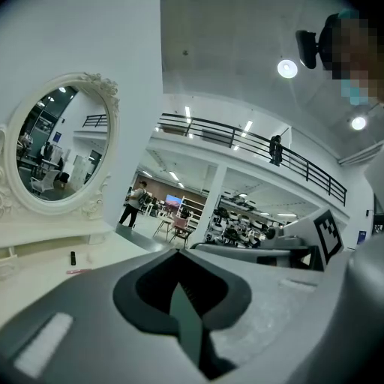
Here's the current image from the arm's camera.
Operator: Camera distance of point column 137, row 146? Use cm. Roughly is fine. Number only.
Robot: 83
Operator: What distance is point column 131, row 176 from the camera at? Use cm. Roughly is fine. Number only.
Robot: 91
Operator: Camera distance of point column 93, row 220? Use cm. Roughly is fine. Number only.
Robot: 54
Operator: Kindly provide the distance between point column 93, row 220 and point column 152, row 184. Use cm. Roughly is fine. Number only.
Robot: 455
Operator: I'd like the distance from the camera to point column 152, row 184. Use cm. Roughly is fine. Number only.
Robot: 491
